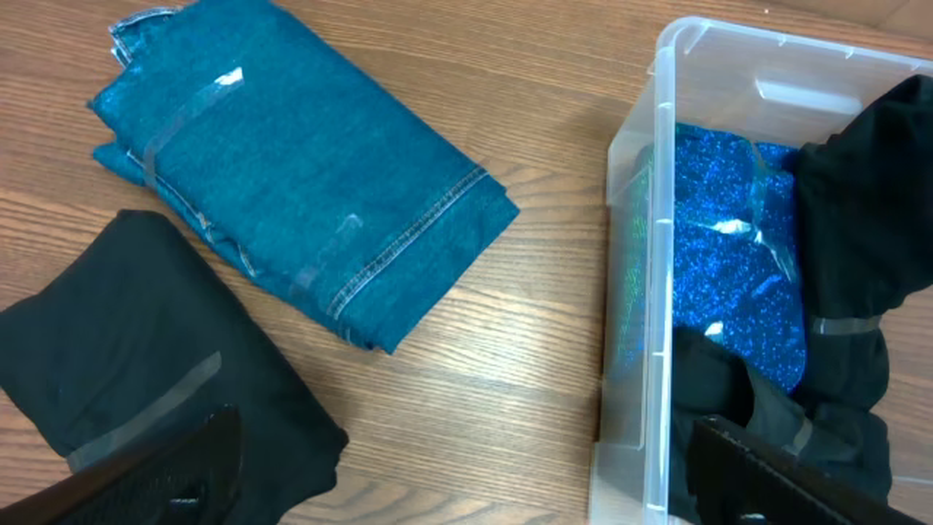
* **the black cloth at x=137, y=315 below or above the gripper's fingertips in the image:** above
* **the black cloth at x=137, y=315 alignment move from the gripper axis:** left by 22.7 centimetres; down by 10.2 centimetres
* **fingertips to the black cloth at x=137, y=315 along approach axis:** 20.2 centimetres
